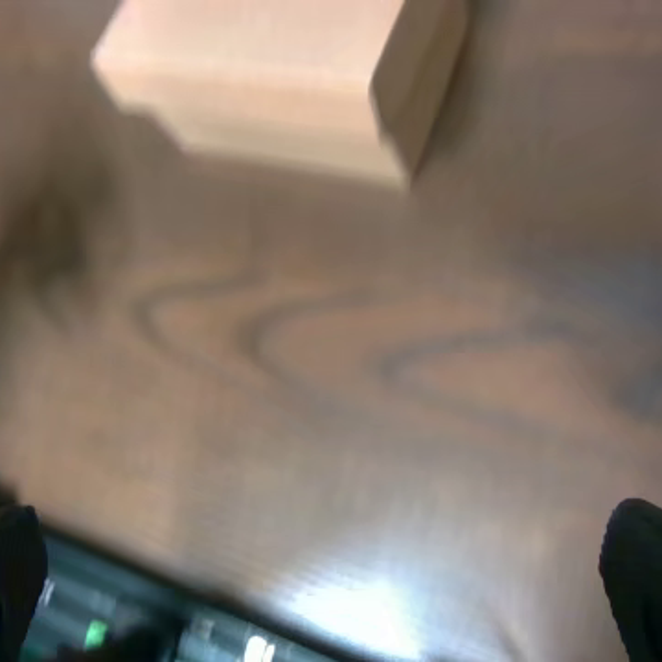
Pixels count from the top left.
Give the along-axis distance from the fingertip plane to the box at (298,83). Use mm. approximately 272 millimeters
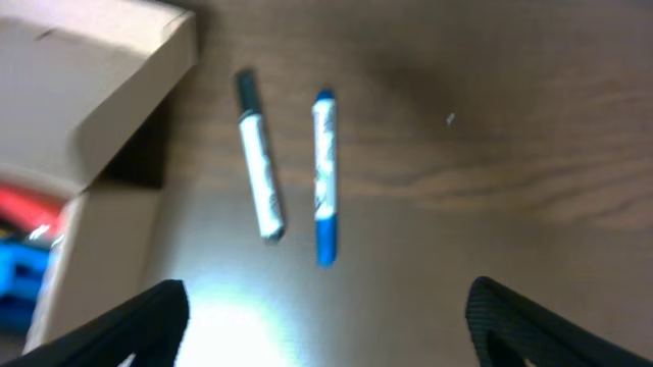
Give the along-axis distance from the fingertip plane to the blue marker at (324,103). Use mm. approximately 198 millimeters
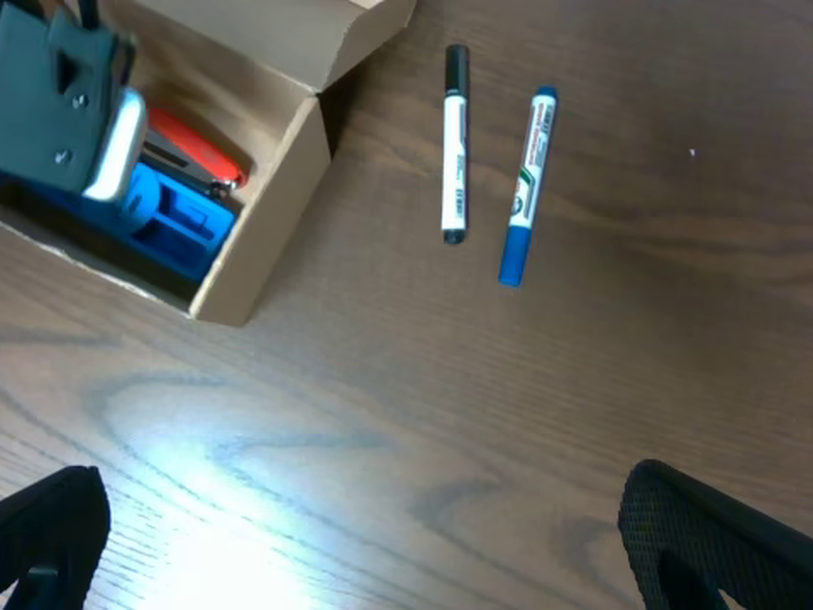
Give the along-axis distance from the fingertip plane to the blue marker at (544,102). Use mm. approximately 323 millimeters
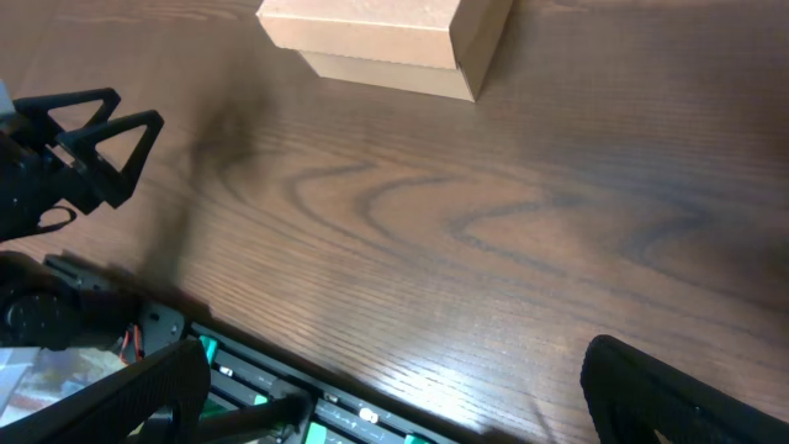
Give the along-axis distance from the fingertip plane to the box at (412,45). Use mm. approximately 273 millimeters
